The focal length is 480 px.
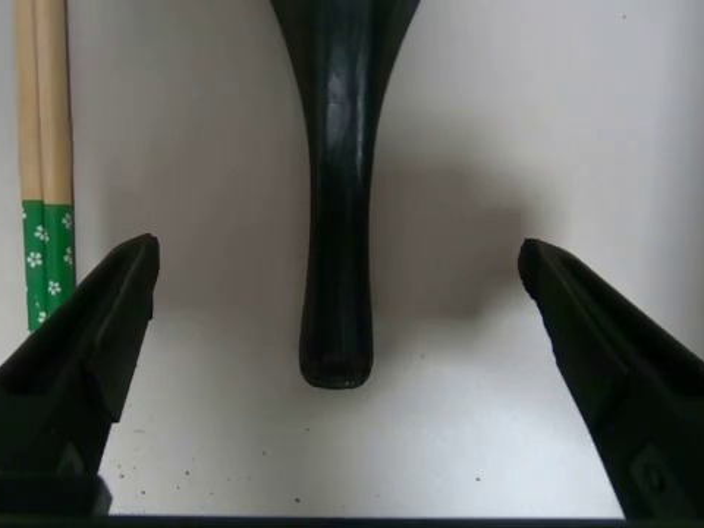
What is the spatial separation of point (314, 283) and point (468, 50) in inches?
3.31

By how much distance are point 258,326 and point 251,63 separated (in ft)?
0.269

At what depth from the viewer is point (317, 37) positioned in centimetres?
12.3

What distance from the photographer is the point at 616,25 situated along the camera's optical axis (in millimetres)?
149

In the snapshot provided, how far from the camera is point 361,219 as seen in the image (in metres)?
0.137

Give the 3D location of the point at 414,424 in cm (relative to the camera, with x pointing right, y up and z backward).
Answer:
(2.0, -5.3, -15.9)

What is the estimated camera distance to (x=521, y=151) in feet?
0.497

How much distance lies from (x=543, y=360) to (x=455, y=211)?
0.184 feet

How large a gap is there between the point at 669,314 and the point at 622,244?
27 millimetres

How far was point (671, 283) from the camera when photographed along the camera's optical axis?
15.8 centimetres

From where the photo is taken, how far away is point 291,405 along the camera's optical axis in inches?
6.15

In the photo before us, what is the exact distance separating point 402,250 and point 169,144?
8.0 centimetres

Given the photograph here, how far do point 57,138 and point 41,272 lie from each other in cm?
4.1

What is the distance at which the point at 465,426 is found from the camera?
16.0cm

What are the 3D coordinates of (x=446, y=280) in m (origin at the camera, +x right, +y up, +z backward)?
(0.029, -0.005, -0.154)

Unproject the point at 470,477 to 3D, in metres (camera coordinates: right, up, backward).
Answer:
(0.039, -0.071, -0.162)

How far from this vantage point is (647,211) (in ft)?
0.510

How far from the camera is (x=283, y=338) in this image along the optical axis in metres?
0.154
